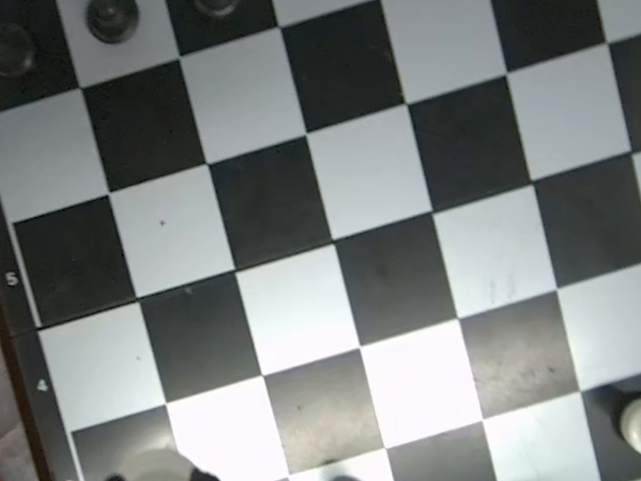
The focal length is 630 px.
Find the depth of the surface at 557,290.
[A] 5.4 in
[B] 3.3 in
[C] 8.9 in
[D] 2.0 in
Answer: C
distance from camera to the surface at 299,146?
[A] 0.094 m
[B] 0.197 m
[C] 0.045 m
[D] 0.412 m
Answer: B
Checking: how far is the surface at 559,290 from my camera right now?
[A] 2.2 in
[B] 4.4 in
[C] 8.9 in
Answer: C
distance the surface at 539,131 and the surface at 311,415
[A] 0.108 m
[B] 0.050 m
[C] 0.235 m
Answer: A
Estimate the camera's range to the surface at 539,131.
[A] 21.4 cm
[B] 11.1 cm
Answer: A
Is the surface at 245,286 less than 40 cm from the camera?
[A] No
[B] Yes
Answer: B
